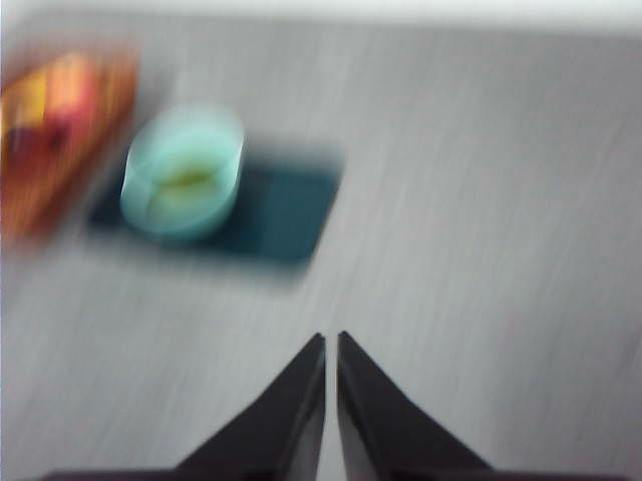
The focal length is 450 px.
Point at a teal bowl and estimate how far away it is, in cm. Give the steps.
Location: (184, 157)
Edges: (126, 163), (237, 181)
Span in the image = sqrt((237 - 126)^2 + (181 - 163)^2) = 112 px
Physical span: about 11.8 cm
Distance from the camera = focal length * physical span / span in the image = 450 * 11.8 / 112 = 47.4 cm
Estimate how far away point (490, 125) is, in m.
0.573
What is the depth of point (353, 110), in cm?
61.2
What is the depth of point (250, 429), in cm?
7.6
